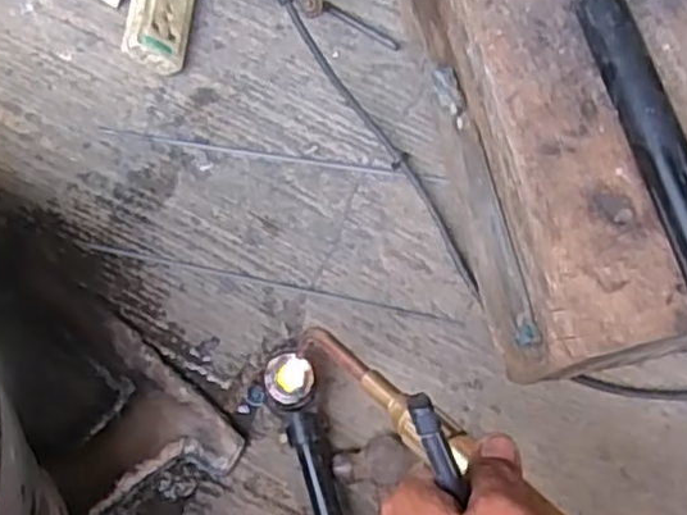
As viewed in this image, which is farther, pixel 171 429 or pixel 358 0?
pixel 358 0

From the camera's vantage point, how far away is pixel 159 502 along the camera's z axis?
21.39 inches

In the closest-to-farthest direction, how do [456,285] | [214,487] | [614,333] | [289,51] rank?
[614,333]
[214,487]
[456,285]
[289,51]

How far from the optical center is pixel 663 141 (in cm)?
44.0

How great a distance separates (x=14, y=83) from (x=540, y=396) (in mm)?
500

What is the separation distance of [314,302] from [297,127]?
5.95 inches

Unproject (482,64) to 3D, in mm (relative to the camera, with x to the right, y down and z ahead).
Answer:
(87, -122, 498)

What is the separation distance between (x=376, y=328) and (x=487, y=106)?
0.19 m

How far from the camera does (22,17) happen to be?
26.15 inches

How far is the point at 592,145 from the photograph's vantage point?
1.526ft

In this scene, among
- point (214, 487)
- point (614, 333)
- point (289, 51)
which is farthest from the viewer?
point (289, 51)

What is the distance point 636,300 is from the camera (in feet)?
1.43

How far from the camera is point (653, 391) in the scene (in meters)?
0.59

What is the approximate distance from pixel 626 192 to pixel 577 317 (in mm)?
78

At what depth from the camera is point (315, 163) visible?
632mm

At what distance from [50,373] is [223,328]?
13.4 cm

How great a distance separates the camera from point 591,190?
0.46 metres

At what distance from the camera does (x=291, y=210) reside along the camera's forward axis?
0.62 metres

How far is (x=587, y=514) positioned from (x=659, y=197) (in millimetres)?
242

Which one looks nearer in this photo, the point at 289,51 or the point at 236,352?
the point at 236,352

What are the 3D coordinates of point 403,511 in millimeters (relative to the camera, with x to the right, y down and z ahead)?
(24, 106, 322)

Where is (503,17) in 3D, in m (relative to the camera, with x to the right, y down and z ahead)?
(0.098, -0.149, 0.491)

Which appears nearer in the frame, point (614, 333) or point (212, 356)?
point (614, 333)
